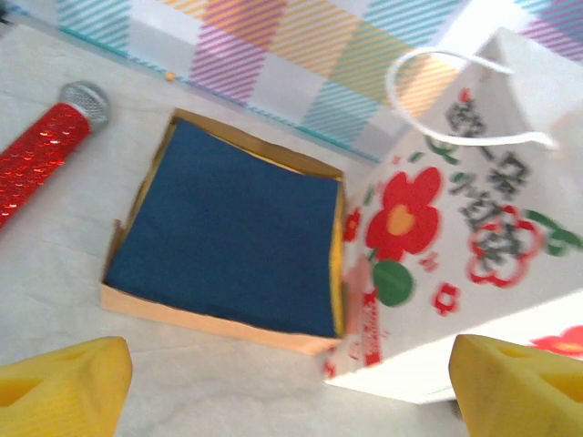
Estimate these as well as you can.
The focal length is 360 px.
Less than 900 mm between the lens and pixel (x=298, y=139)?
Yep
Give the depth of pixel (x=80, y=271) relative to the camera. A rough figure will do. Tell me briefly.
The z-distance from the camera to pixel (x=80, y=271) is 312 mm.
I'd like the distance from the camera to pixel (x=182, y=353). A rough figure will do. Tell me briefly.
Pixel (x=182, y=353) has a depth from the camera of 310 mm.
